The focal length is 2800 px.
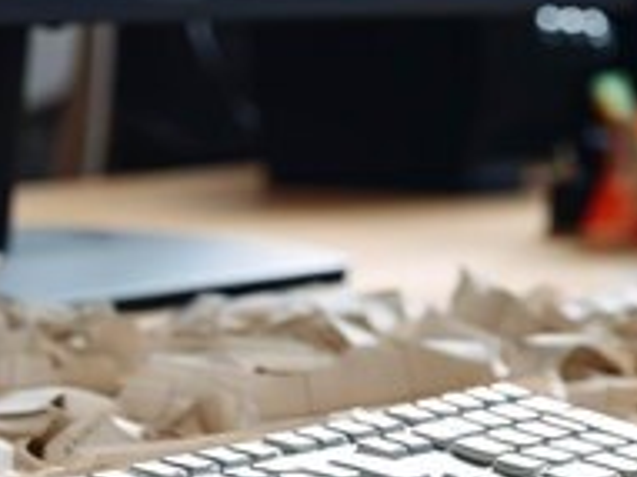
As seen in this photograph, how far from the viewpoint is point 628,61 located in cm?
208

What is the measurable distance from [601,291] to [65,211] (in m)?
0.48

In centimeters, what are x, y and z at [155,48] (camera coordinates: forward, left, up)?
(221, 13, 15)

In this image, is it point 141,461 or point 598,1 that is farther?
point 598,1

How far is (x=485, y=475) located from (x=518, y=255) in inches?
29.5

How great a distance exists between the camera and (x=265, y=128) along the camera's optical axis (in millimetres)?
1995

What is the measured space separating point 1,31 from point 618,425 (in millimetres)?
530

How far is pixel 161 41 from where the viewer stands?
7.23ft

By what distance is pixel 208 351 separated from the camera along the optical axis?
118 cm

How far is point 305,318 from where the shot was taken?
1.22 meters

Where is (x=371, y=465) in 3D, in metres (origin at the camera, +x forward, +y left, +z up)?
(0.90, -0.02, -0.07)

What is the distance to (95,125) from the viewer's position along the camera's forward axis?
216 cm

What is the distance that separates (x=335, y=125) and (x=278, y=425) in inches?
37.3

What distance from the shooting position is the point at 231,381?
1.07 meters

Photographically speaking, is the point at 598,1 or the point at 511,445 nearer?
the point at 511,445

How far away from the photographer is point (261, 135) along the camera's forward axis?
2.00m

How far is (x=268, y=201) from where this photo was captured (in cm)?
190

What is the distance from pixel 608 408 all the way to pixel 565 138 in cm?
97

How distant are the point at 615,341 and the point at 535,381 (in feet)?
0.33

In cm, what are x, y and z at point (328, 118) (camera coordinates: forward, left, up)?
(198, -1, 8)
